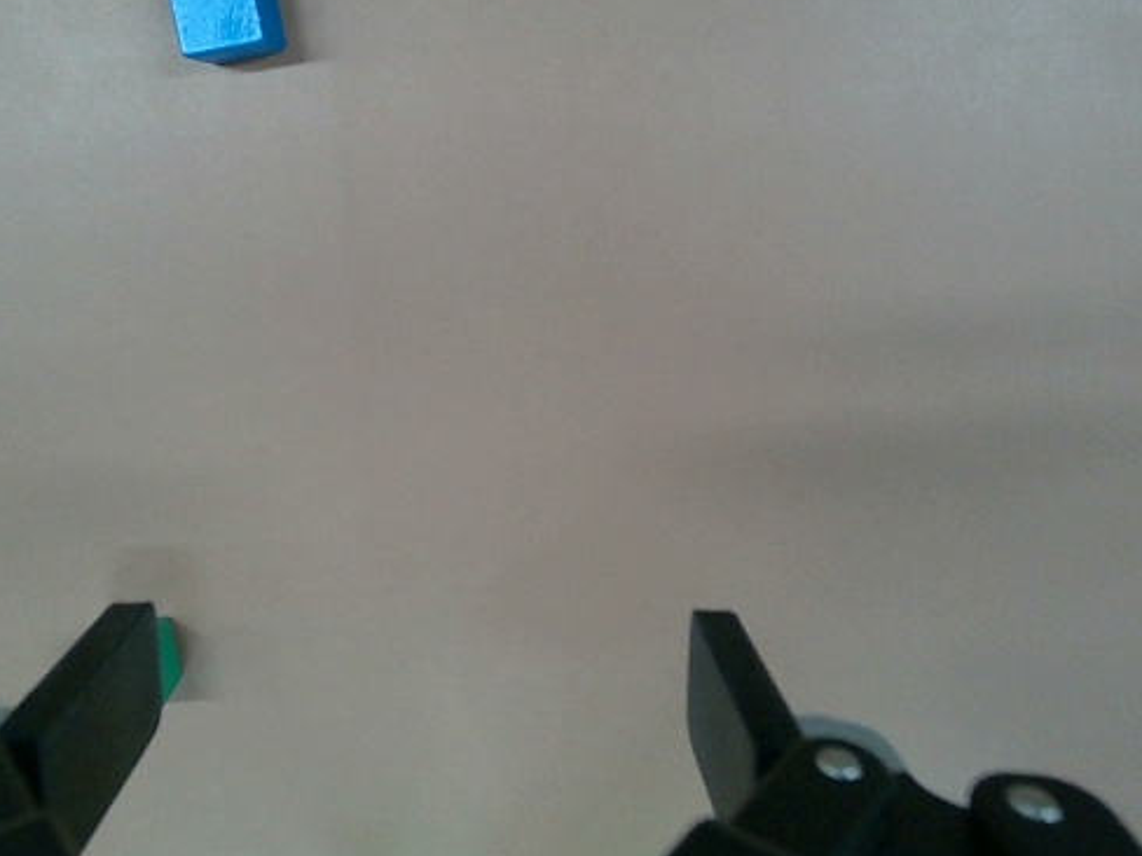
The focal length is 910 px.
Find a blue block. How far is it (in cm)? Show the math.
Location: (225, 10)
Opposite edges: (173, 22), (278, 1)
Size in pixels = sqrt((278 - 173)^2 + (22 - 1)^2) = 107 px
Physical size ≈ 6.2 cm
Distance from the camera = focal length * physical size / size in pixels = 910 * 6.2 / 107 = 52.7 cm
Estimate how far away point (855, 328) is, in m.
0.576
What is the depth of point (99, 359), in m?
0.597
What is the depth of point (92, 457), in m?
0.610
